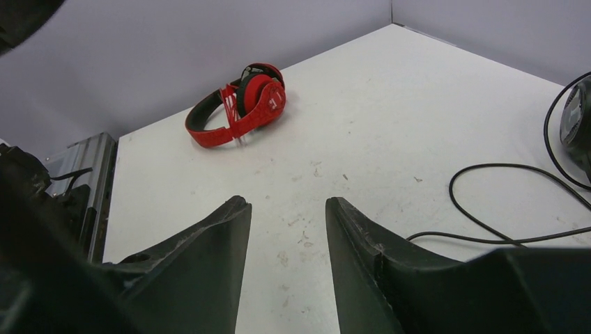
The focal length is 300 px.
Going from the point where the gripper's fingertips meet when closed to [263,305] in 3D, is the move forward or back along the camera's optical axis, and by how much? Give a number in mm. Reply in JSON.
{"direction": "forward", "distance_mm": 160}

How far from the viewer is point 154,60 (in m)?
0.636

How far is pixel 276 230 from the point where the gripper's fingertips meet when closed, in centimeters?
23.5

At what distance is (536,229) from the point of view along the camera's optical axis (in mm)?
298

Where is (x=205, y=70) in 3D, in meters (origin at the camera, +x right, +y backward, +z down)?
(-0.200, -0.685, -0.218)

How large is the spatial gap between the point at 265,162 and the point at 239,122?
8.0cm

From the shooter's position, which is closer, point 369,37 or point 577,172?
point 577,172

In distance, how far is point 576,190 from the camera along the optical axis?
0.317 meters

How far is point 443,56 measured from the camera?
57.8 centimetres

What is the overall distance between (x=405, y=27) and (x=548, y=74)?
349 mm

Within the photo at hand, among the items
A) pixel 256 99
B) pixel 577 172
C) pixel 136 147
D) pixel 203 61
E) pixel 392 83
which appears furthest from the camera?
pixel 203 61

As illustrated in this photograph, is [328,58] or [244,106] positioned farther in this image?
[328,58]

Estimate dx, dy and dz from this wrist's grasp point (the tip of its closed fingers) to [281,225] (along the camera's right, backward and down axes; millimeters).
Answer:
(-11, -229, 56)

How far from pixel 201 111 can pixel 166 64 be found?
152 millimetres

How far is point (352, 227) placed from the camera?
9.9 cm

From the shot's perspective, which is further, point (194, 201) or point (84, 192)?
point (84, 192)

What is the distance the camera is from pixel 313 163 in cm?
44.8

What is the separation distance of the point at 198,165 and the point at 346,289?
452 millimetres

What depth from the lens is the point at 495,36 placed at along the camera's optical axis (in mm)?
522

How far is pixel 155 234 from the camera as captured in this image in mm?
419

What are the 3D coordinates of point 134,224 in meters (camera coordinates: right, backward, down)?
(-0.236, -0.446, 0.086)

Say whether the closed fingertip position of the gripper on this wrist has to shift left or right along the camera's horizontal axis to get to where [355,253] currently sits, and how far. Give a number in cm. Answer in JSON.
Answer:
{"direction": "right", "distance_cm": 2.1}

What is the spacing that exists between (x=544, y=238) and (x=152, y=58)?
0.701m

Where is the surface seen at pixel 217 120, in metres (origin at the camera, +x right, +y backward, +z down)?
(-0.151, -0.605, -0.091)

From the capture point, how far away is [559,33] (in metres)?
0.427

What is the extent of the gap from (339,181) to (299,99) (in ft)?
0.800

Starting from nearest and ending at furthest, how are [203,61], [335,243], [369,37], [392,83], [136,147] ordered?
[335,243] < [392,83] < [136,147] < [203,61] < [369,37]
